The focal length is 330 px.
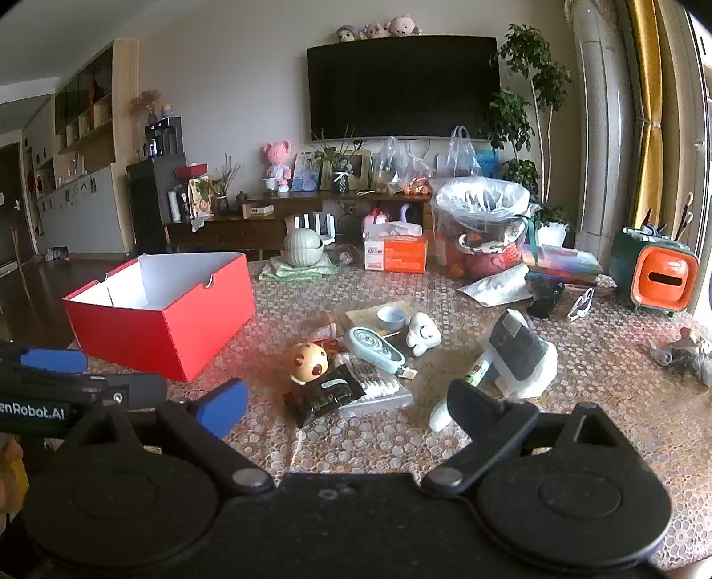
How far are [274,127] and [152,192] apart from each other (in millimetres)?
1134

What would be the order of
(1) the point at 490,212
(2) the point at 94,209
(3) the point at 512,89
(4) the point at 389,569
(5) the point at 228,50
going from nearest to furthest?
(4) the point at 389,569 → (1) the point at 490,212 → (3) the point at 512,89 → (5) the point at 228,50 → (2) the point at 94,209

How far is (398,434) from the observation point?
0.310m

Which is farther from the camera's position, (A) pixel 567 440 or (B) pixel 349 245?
(B) pixel 349 245

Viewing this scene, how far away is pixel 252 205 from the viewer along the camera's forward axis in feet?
6.825

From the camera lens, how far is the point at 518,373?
1.113 feet

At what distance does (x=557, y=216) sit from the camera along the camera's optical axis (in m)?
1.466

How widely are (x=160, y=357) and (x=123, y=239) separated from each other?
302.9cm

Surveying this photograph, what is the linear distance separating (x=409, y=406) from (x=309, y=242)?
46.4cm

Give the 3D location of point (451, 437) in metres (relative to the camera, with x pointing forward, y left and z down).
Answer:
(0.300, -0.101, 0.132)

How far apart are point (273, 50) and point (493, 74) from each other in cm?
148.4

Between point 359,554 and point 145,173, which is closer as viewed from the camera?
point 359,554

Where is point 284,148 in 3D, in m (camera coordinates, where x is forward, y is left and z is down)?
(2.065, 0.445, -1.062)

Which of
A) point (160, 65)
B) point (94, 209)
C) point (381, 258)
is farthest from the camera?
point (94, 209)

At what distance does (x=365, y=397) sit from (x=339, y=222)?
6.379 ft

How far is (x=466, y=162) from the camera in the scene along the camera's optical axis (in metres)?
1.672

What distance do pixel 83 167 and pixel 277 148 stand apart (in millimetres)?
2833

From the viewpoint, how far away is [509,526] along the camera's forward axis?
0.040 m

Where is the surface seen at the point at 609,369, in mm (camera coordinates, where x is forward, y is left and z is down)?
(356, -367, 92)

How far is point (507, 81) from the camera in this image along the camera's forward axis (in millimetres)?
1409

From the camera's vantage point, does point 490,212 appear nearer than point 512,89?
Yes

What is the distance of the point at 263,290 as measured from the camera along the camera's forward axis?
0.650 m

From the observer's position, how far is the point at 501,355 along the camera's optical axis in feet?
1.232
